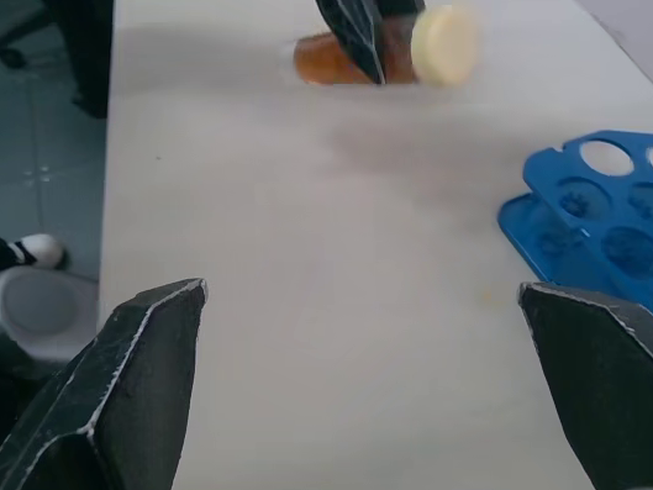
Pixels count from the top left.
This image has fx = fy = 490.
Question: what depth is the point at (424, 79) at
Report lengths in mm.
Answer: roughly 230 mm

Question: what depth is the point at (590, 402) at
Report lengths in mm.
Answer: roughly 78 mm

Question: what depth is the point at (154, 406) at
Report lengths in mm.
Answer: roughly 71 mm

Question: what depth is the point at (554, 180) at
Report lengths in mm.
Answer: roughly 245 mm

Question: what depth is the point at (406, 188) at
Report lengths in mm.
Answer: roughly 300 mm

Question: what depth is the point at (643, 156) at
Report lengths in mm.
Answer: roughly 255 mm

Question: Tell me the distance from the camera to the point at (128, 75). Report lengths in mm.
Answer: roughly 355 mm

